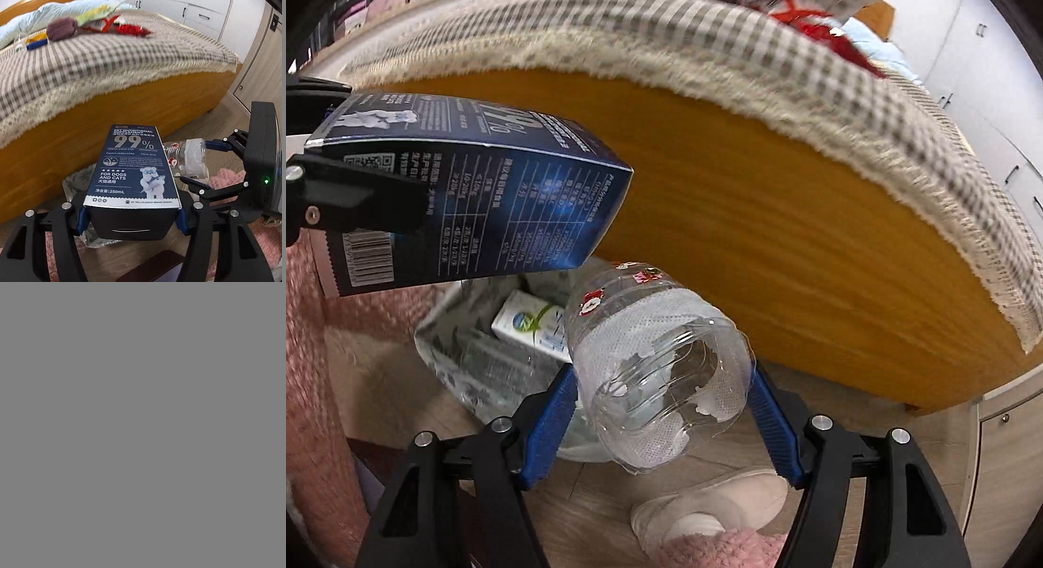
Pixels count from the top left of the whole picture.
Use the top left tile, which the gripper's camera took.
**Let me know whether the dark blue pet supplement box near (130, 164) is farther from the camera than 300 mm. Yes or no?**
no

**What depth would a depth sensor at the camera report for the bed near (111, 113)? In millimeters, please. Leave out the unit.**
248

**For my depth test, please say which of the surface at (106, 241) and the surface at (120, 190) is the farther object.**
surface at (106, 241)

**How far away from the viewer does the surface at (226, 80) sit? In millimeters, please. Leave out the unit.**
504

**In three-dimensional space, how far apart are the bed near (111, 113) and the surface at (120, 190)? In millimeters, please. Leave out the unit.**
187

